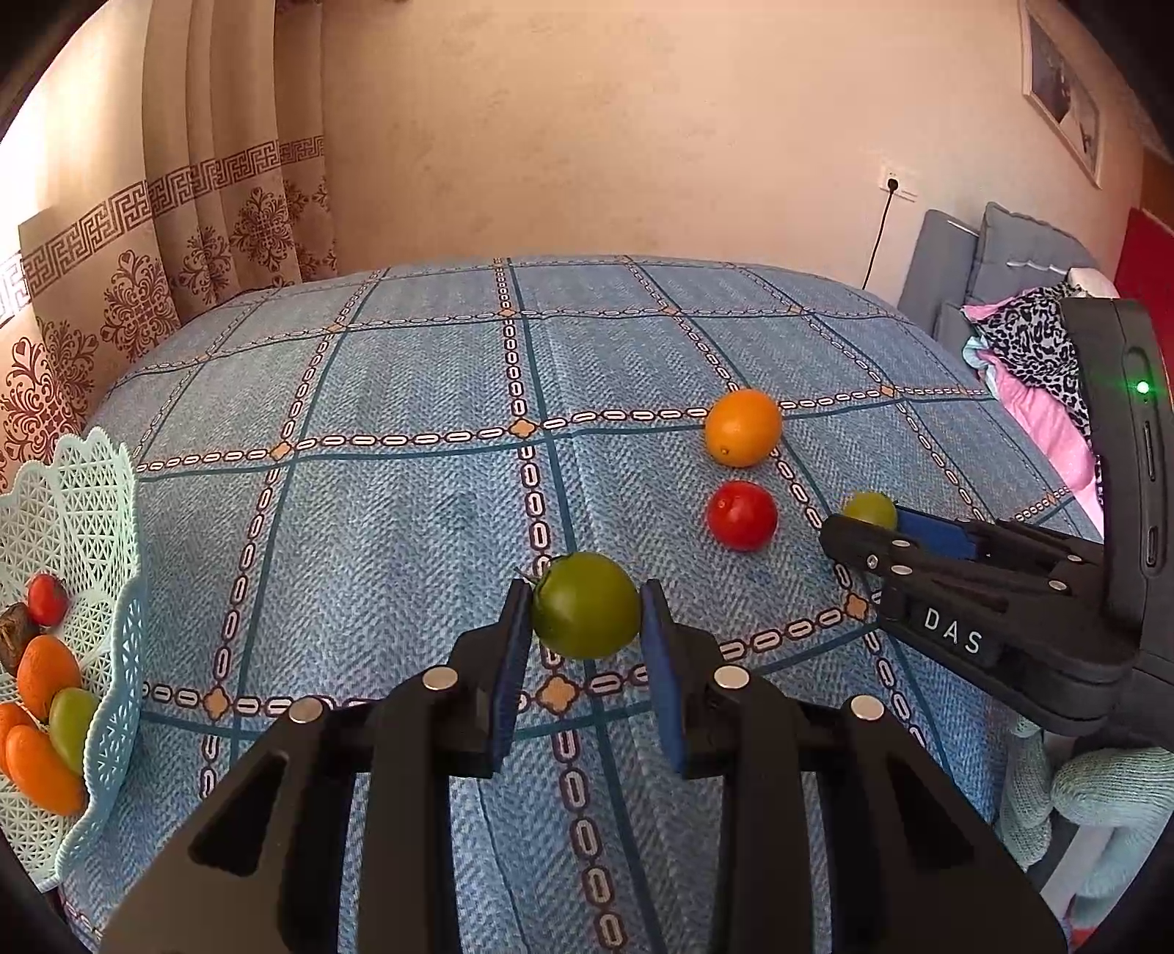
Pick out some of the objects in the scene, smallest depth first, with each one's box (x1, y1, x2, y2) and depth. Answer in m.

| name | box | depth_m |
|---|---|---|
| red tomato | [706, 481, 777, 551] | 0.165 |
| orange fruit | [704, 389, 783, 467] | 0.194 |

